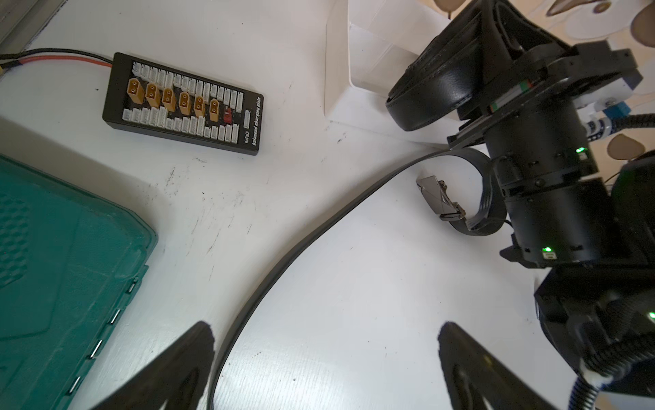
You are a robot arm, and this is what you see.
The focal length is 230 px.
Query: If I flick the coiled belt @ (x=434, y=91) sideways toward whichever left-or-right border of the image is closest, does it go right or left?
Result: right
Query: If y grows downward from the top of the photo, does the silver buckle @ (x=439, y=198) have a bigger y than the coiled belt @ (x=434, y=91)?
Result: yes
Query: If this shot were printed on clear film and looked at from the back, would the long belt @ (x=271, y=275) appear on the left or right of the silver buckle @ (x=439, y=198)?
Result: right
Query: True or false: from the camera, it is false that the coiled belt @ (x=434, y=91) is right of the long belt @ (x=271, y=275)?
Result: false
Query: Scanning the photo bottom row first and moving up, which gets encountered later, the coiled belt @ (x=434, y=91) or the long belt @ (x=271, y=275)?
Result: the coiled belt
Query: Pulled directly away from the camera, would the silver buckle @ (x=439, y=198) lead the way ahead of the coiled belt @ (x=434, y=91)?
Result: yes
